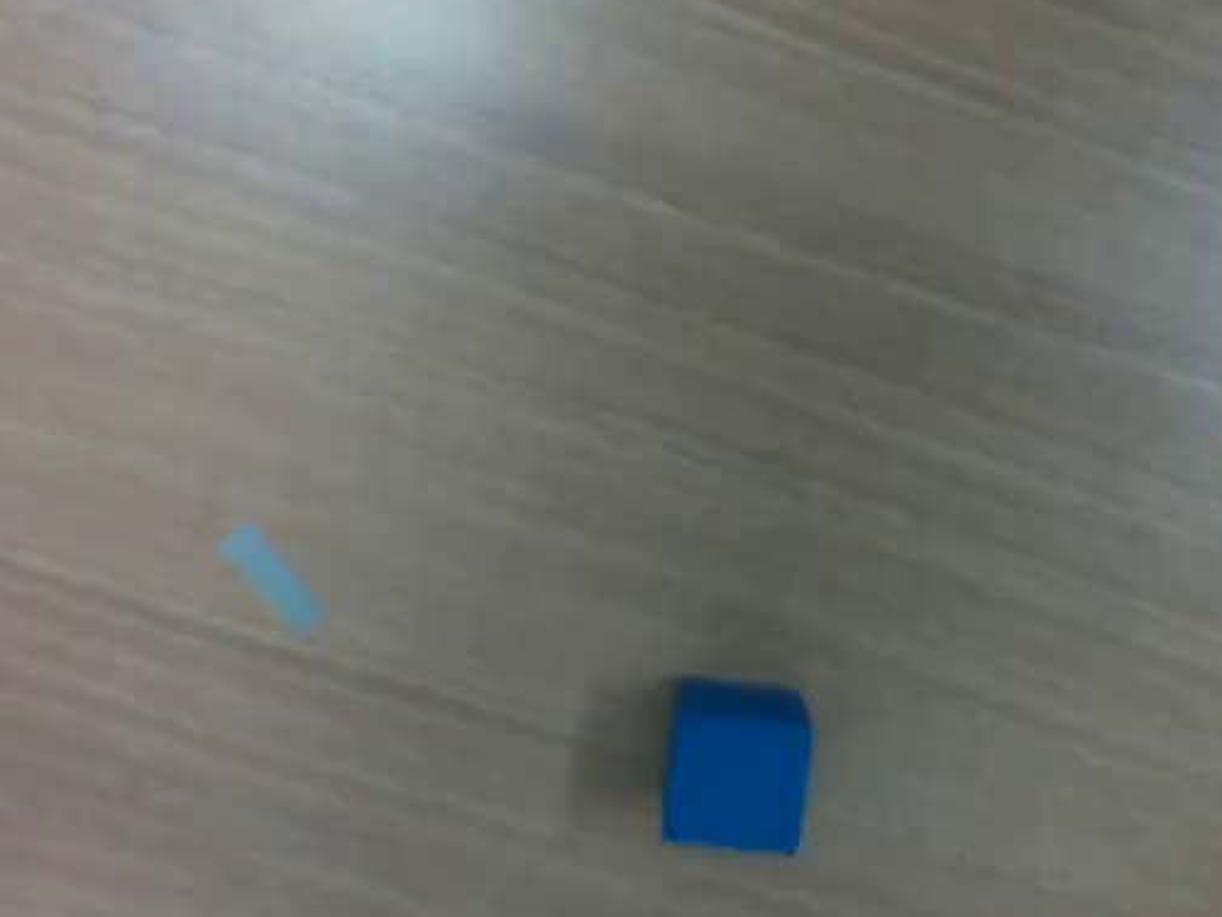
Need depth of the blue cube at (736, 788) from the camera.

27.6 cm

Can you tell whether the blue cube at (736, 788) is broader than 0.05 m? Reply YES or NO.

NO

